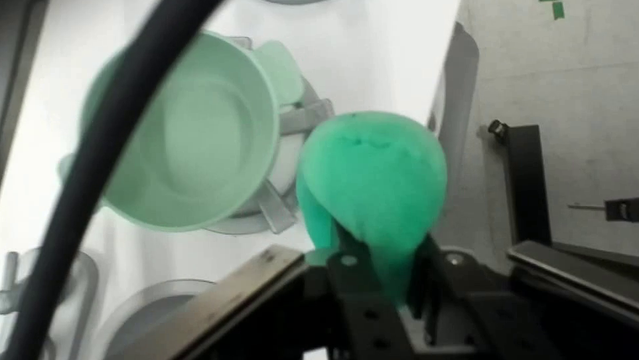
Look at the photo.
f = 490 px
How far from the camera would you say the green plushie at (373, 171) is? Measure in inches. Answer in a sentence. The green plushie at (373, 171) is at a depth of 5.7 inches.
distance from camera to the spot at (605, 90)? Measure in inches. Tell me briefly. The depth of the spot at (605, 90) is 48.0 inches.
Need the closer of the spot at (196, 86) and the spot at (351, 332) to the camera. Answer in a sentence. Between the spot at (196, 86) and the spot at (351, 332), the one closer to the camera is the spot at (351, 332).
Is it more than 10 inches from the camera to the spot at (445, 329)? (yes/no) No.
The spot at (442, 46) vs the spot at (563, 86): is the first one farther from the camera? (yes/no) No.
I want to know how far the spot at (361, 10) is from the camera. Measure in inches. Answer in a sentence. The camera sees the spot at (361, 10) at a depth of 13.7 inches.
